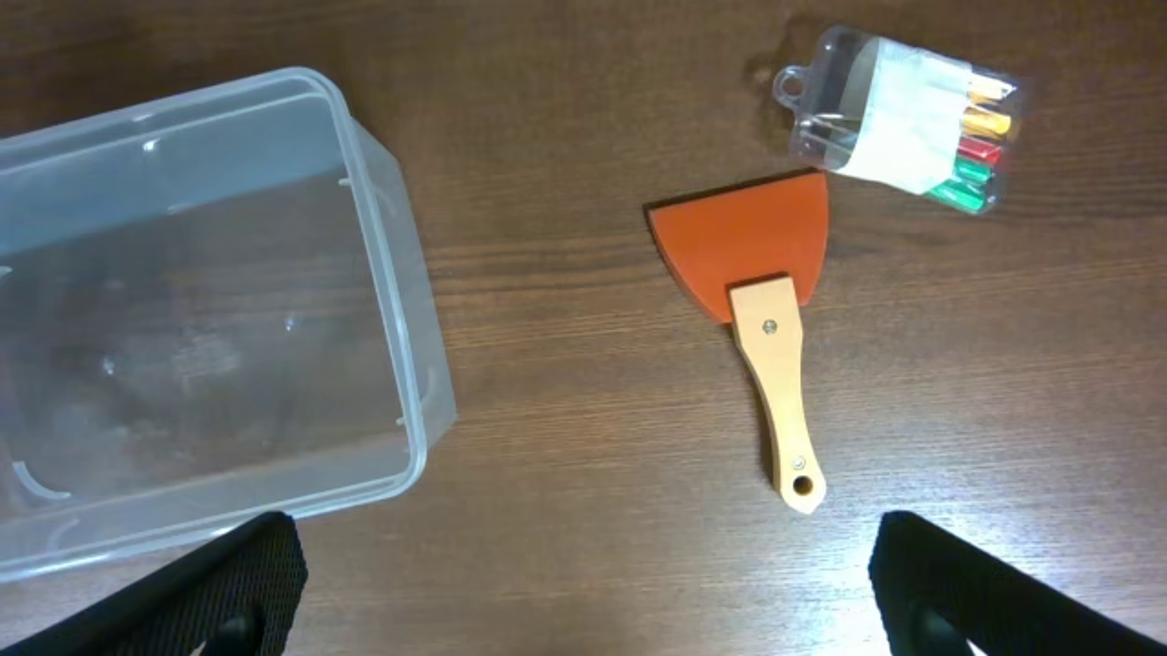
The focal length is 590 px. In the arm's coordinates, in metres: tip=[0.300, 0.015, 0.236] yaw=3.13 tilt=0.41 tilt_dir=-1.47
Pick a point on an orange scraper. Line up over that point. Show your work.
Orange scraper: pixel (743, 235)
Where the gripper would land: (601, 379)
Gap right in the image ≈ 0.078 m
Gap up in the image ≈ 0.082 m
Image right, in the arm's axes = (cos(yaw), sin(yaw)) = (cos(3.13), sin(3.13)) = (-1.000, 0.012)
Image up, in the arm's axes = (-sin(yaw), cos(yaw)) = (-0.012, -1.000)
Move = gap right * image right + gap up * image up = 0.078 * (-1.000, 0.012) + 0.082 * (-0.012, -1.000) = (-0.079, -0.081) m
Goal = tip + move = (0.300, 0.015) + (-0.079, -0.081) = (0.221, -0.066) m
Distance to move = sqrt((-0.079)^2 + (-0.081)^2) = 0.113 m
Lined up already (within 0.02 m)? 0.113 >= 0.02, so no
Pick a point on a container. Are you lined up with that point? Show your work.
Container: pixel (225, 372)
Where the gripper would land: (601, 379)
Gap right in the image ≈ -0.227 m
Gap up in the image ≈ 0.002 m
Image right, in the arm's axes = (cos(yaw), sin(yaw)) = (cos(3.13), sin(3.13)) = (-1.000, 0.012)
Image up, in the arm's axes = (-sin(yaw), cos(yaw)) = (-0.012, -1.000)
Move = gap right * image right + gap up * image up = -0.227 * (-1.000, 0.012) + 0.002 * (-0.012, -1.000) = (0.227, -0.005) m
Goal = tip + move = (0.300, 0.015) + (0.227, -0.005) = (0.527, 0.010) m
Distance to move = sqrt(0.227^2 + (-0.005)^2) = 0.227 m
Lined up (within 0.02 m)? 0.227 >= 0.02, so no
